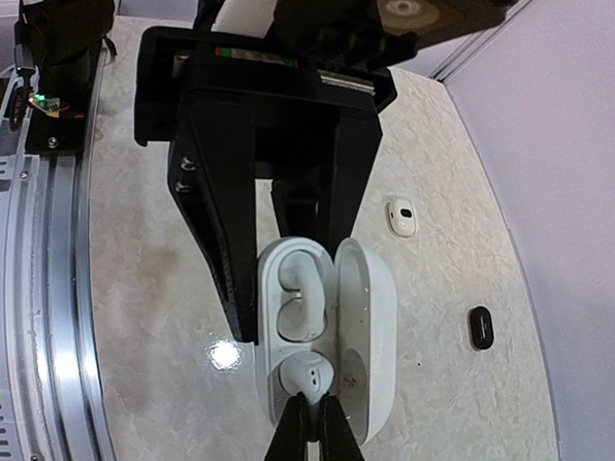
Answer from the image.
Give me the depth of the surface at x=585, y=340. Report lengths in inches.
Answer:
19.9in
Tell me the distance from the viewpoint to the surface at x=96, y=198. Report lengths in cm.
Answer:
31.4cm
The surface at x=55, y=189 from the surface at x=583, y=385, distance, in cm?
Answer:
89.5cm
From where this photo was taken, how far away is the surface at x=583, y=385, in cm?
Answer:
49.6cm
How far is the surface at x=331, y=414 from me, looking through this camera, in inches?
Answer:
3.1in
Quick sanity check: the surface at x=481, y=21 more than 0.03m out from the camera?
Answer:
yes
